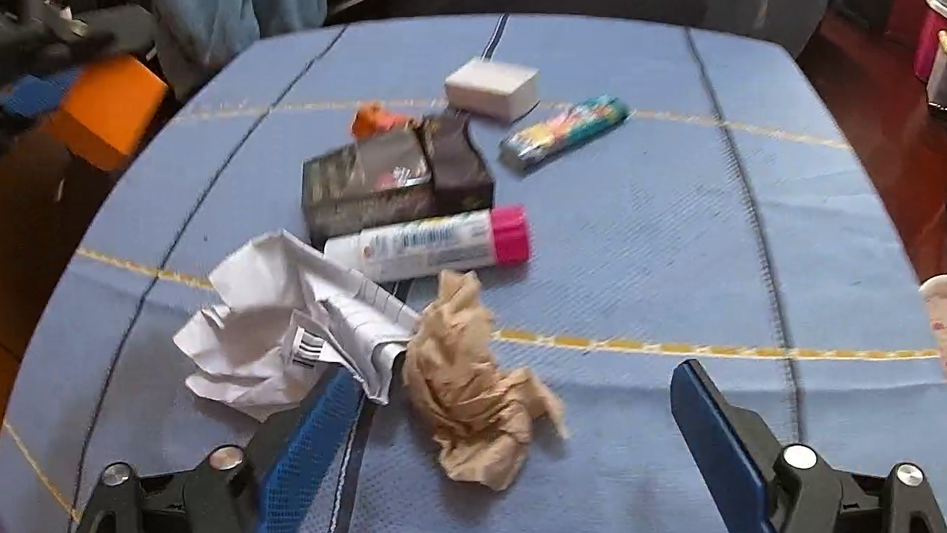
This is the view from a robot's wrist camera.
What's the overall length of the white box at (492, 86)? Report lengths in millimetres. That's around 58 mm.
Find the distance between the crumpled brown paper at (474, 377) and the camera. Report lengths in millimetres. Depth: 124 mm.
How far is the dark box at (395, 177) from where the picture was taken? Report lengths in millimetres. Maybe 192 mm.
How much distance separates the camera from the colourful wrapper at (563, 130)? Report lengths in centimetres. Approximately 22.8 cm.
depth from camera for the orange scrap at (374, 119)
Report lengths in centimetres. I'd say 22.6 cm.
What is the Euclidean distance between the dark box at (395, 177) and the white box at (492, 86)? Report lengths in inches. Just about 3.6 in.
